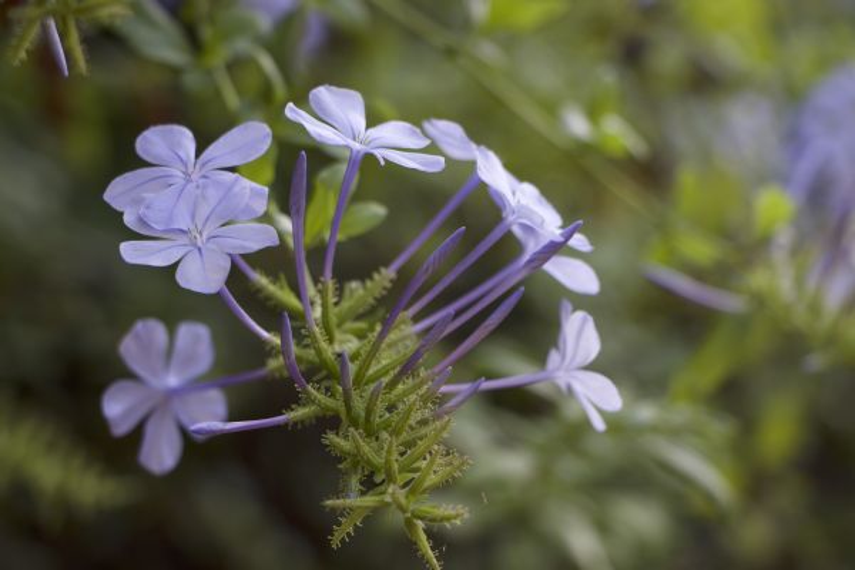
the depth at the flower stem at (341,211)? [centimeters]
26.1 cm from the camera.
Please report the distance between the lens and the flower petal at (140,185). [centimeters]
About 25.4 cm.
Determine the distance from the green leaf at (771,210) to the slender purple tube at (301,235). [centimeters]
Estimated: 15.7 cm.
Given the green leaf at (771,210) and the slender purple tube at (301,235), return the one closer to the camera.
I'd say the slender purple tube.
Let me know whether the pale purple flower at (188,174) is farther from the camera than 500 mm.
no
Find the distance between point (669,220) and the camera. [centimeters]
I'd say 41.0 cm.
